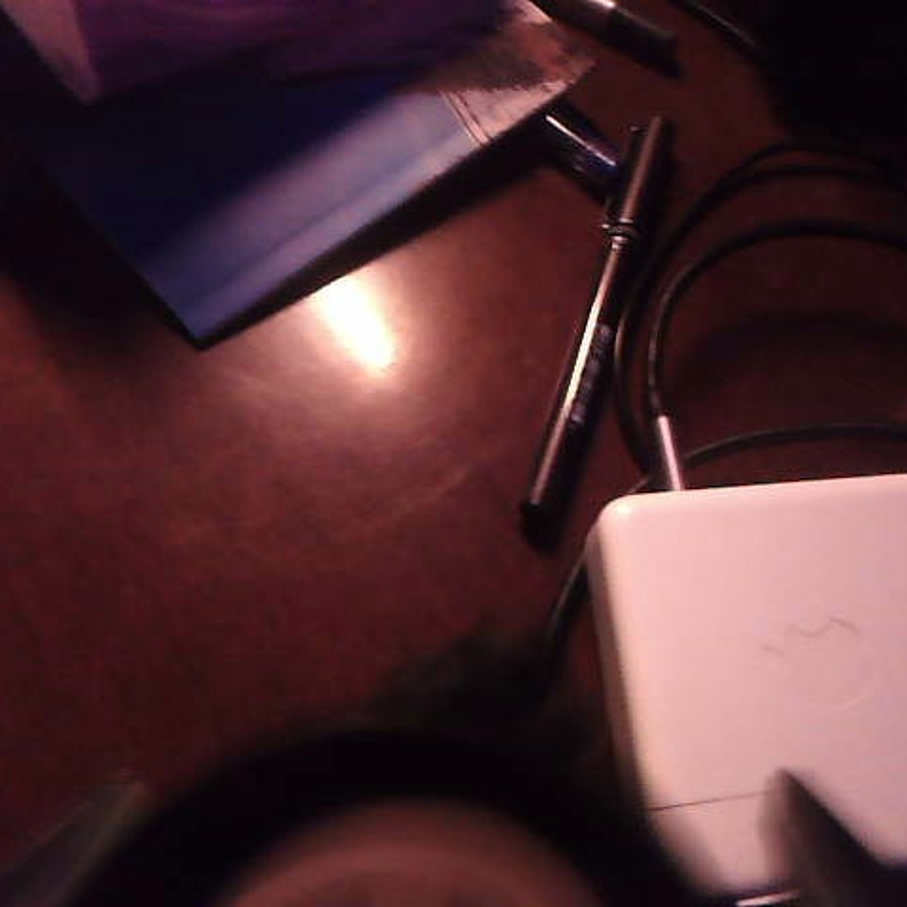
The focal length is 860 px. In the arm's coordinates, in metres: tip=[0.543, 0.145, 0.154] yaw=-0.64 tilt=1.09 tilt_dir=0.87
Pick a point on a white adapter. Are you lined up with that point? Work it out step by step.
White adapter: at (798, 624)
Where the gripper would land, going straight down: (439, 867)
Offset right in the image ~ 0.068 m
Offset up in the image ~ 0.044 m
Image right, in the arm's axes = (cos(yaw), sin(yaw)) = (cos(-0.64), sin(-0.64)) = (0.802, -0.597)
Image up, in the arm's axes = (-sin(yaw), cos(yaw)) = (0.597, 0.802)
Move = offset right * image right + offset up * image up = 0.068 * (0.802, -0.597) + 0.044 * (0.597, 0.802) = (0.081, -0.005) m
Goal = tip + move = (0.543, 0.145) + (0.081, -0.005) = (0.624, 0.140) m
Length of the move = sqrt(0.081**2 + (-0.005)**2) = 0.081 m
Lined up (within 0.02 m)? 0.081 >= 0.02, so no
